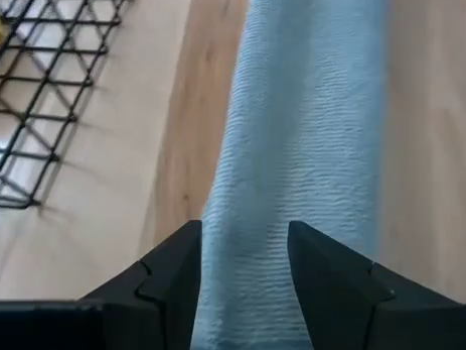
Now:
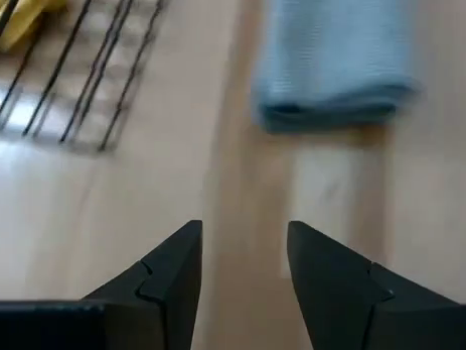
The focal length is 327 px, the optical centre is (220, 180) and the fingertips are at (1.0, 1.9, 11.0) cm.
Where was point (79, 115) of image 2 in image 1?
[3, 169]
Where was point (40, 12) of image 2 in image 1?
out of view
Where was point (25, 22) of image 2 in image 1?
out of view
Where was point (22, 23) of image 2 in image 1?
out of view
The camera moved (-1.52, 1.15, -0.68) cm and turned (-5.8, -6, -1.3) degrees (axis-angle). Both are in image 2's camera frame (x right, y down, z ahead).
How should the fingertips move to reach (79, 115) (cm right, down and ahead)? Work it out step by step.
In image 1: (3, 169)
Lens distortion: small
Without the rotation = (3, 169) rotated by (5.8, 6, 1.3) degrees = (48, 133)
Parallax in x = 48 − 79 = -31 px
Pixels from centre = 48 − 220 = -172 px
Depth = (focal length × move right − pixels from centre × move ahead) / parallax = (327 × (-1.52) − (-172) × (-0.68)) / (-31) = (-497.04 − 116.96) / (-31) = -614 / (-31) = 19.8 cm
Right of the camera = (x − centre x) × depth / focal length = (79 − 220) × 19.8 / 327 = -8.5 cm
Down from the camera = (y − centre y) × depth / focal length = (115 − 180) × 19.8 / 327 = -3.9 cm
Offset = (right, down, depth) − fingertips = (-8.5, -3.9, 19.8) − (1.0, 1.9, 11.0) = (-9.5, -5.8, 8.8) cm
Would closing now pinch that exact spot? no
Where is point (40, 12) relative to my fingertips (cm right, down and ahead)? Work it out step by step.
In image 1: out of view, so can't triangulate
Depth ≈ 21.7 cm
Right of the camera ≈ -12.1 cm
Down from the camera ≈ -11.3 cm
Offset = (right, down, depth) − fingertips = (-12.1, -11.3, 21.7) − (1.0, 1.9, 11.0) = (-13.1, -13.2, 10.7) cm
Would closing now pinch that exact spot? no
